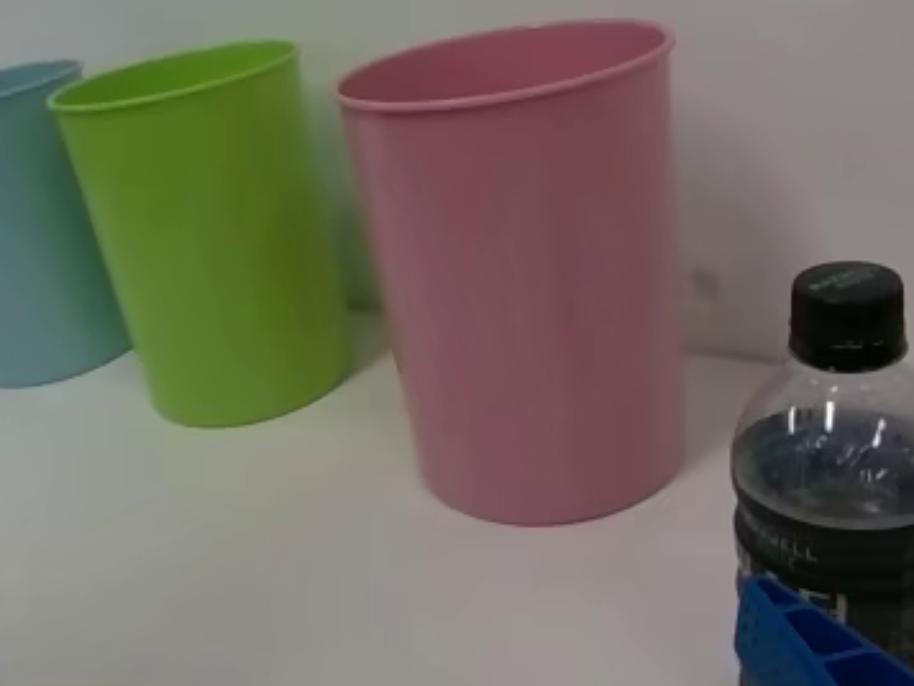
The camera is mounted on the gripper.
Length of the pink bin (longest side)?
1: 26.5 cm 2: 14.6 cm
-> 1: 26.5 cm
Am I right that the pink bin is wider than 6.2 cm?
1: Yes 2: No
-> 1: Yes
The bottle at (851,490) from the pink bin at (521,277), distance?
1: 12.5 cm 2: 5.8 cm 3: 18.5 cm 4: 8.5 cm
-> 3: 18.5 cm
